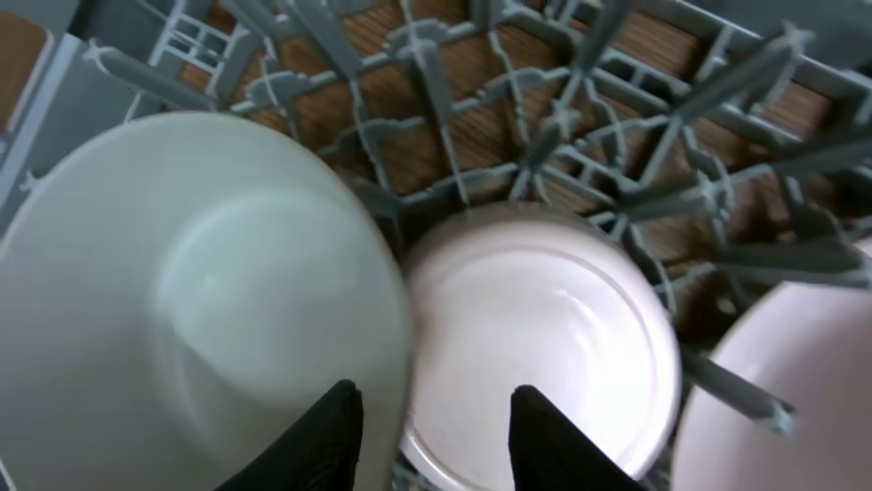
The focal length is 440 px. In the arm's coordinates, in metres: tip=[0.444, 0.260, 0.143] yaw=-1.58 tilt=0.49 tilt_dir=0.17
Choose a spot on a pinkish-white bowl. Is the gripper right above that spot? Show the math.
Pinkish-white bowl: pixel (545, 343)
Going straight down, the gripper lands at: (448, 353)
Error right in the picture ≈ 0.031 m
Error up in the picture ≈ 0.004 m
Picture right, in the arm's axes = (cos(yaw), sin(yaw)) = (cos(-1.58), sin(-1.58)) = (-0.009, -1.000)
Picture up, in the arm's axes = (-sin(yaw), cos(yaw)) = (1.000, -0.009)
Move = error right × picture right + error up × picture up = 0.031 × (-0.009, -1.000) + 0.004 × (1.000, -0.009) = (0.004, -0.031) m
Goal = tip + move = (0.444, 0.260) + (0.004, -0.031) = (0.448, 0.229) m
Length of the move = √(0.004² + (-0.031)²) = 0.031 m
Lined up (within 0.02 m)? 0.031 ≥ 0.02, so no
